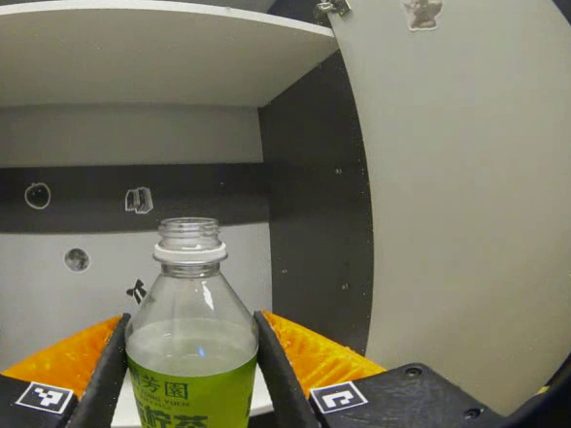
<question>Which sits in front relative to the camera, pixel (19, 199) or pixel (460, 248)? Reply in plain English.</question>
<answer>The closer one is pixel (460, 248).</answer>
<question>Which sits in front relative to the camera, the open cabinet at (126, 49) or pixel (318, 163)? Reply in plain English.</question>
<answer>The closer one is the open cabinet at (126, 49).</answer>
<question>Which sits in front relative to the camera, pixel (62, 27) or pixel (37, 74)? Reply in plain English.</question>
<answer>The closer one is pixel (62, 27).</answer>
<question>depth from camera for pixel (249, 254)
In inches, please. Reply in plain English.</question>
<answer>Its depth is about 20.7 in.</answer>
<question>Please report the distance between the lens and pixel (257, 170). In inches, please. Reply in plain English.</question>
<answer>Pixel (257, 170) sits about 21.2 in away.</answer>
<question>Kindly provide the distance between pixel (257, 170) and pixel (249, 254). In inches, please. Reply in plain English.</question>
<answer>Looks like 6.5 in.</answer>
